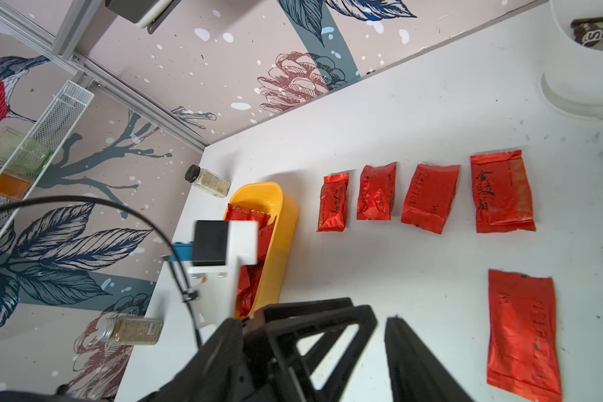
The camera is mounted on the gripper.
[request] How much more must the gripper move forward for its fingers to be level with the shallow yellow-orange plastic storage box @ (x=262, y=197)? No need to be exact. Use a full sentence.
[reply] The along-axis distance from the fingertips to the shallow yellow-orange plastic storage box works out to 40 cm.
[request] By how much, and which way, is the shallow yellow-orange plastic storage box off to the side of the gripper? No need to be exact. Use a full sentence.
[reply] I need to move sideways to line up with the shallow yellow-orange plastic storage box, and the move is 11 cm left.
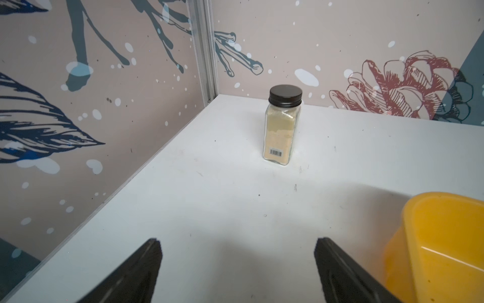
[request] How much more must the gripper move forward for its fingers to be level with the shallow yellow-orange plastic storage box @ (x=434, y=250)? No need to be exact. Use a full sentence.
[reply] The along-axis distance from the fingertips to the shallow yellow-orange plastic storage box works out to 4 cm.
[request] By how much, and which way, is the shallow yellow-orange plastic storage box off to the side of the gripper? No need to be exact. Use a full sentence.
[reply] I need to move sideways to line up with the shallow yellow-orange plastic storage box, and the move is 19 cm right.
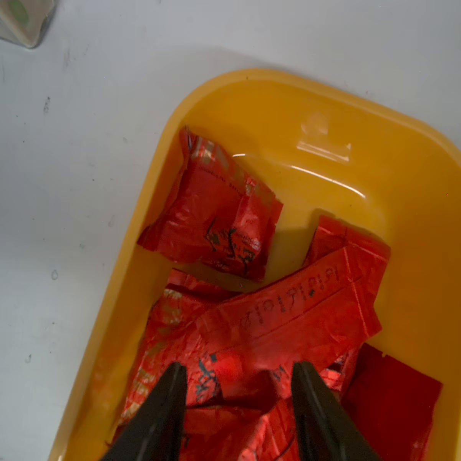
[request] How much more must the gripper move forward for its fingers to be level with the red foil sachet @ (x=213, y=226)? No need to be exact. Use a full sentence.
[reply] The along-axis distance from the fingertips to the red foil sachet @ (x=213, y=226) works out to 5 cm.
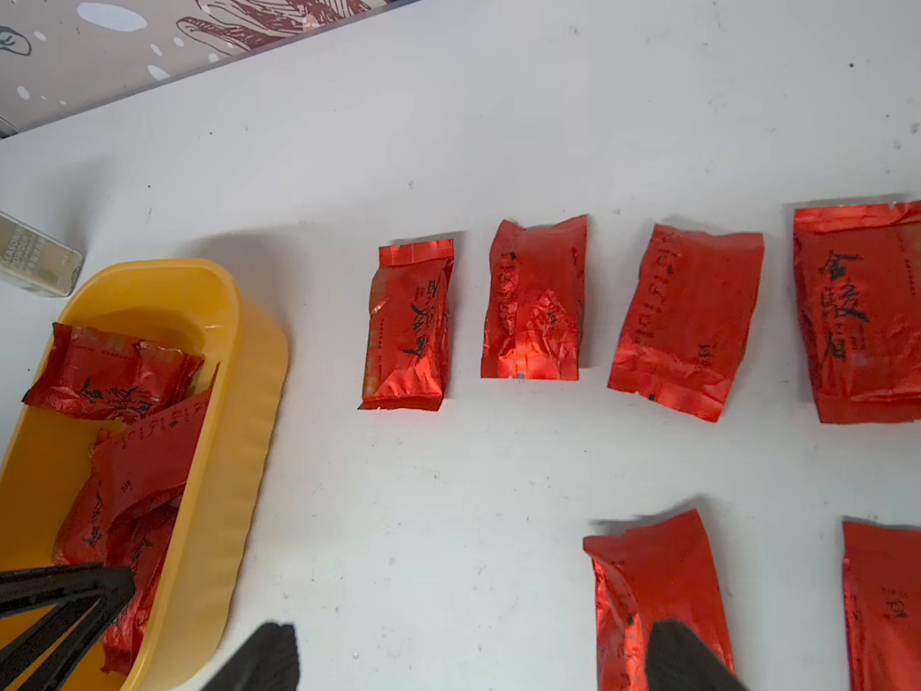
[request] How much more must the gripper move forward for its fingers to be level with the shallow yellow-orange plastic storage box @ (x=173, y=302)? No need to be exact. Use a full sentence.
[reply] The along-axis distance from the fingertips to the shallow yellow-orange plastic storage box works out to 28 cm.
